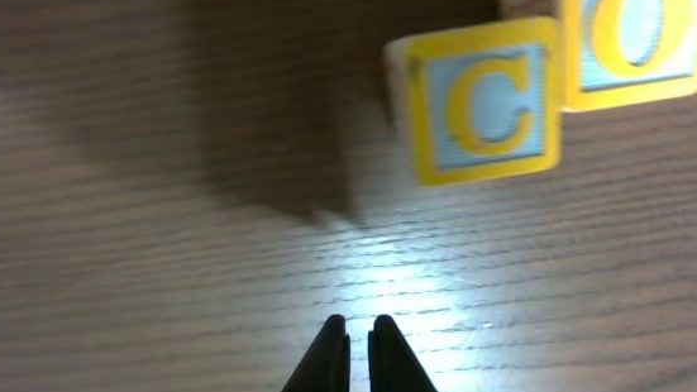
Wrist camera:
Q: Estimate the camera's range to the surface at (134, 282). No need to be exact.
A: The camera is separated from the surface at (134, 282) by 13 centimetres.
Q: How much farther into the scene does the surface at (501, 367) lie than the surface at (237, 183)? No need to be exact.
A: The depth offset of the surface at (501, 367) relative to the surface at (237, 183) is 2 centimetres.
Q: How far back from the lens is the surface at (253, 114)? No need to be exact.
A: Looking through the camera, the surface at (253, 114) is about 11 centimetres away.
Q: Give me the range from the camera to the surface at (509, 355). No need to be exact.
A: The surface at (509, 355) sits 14 centimetres from the camera.
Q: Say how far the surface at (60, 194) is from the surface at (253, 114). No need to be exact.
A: The straight-line distance between the surface at (60, 194) and the surface at (253, 114) is 6 centimetres.
